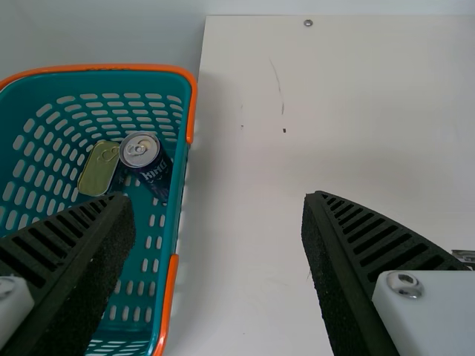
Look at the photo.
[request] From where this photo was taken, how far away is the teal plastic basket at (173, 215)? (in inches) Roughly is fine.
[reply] 11
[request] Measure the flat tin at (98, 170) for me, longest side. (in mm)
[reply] 101
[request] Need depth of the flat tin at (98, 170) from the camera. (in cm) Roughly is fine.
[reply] 49
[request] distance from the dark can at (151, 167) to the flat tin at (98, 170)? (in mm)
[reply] 167
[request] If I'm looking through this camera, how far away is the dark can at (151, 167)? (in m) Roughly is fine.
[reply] 0.38
